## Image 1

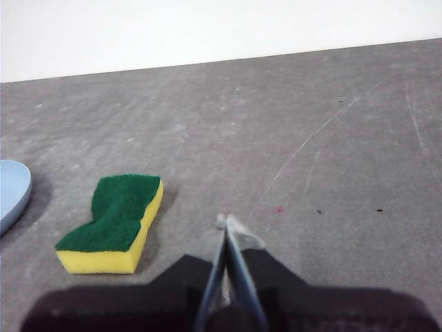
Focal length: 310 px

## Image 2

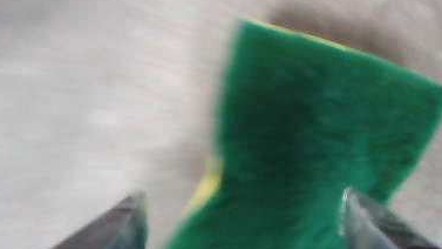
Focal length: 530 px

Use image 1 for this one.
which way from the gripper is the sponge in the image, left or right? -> Left
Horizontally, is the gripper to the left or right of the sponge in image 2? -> Left
